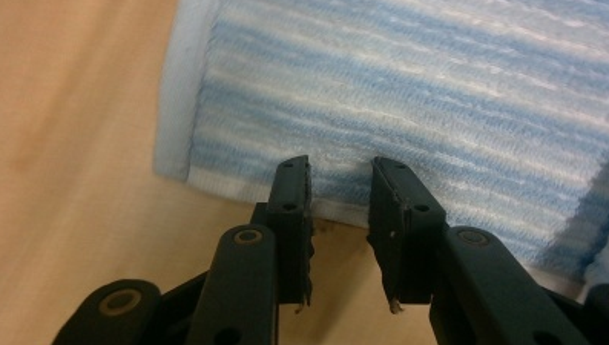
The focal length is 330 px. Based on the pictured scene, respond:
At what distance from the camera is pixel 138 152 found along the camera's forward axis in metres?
0.127

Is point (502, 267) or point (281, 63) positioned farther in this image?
point (281, 63)

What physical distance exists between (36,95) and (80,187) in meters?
0.037

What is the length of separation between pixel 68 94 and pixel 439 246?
5.37 inches

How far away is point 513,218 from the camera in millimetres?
107

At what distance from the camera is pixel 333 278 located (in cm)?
12.8

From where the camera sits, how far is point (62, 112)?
0.411ft

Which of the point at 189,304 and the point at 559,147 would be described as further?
the point at 559,147

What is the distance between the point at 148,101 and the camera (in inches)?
4.92

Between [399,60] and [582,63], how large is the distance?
2.47 inches

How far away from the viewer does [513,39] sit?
116mm

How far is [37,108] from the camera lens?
0.412ft

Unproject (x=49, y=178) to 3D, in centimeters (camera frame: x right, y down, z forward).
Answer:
(-9.8, 0.2, 12.9)

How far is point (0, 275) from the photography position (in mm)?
136

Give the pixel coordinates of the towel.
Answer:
[445, 89]

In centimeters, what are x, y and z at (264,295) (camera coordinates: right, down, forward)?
(-0.7, 2.1, 5.7)

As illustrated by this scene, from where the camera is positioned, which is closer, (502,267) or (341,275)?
(502,267)

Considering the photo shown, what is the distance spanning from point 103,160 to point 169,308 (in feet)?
0.288
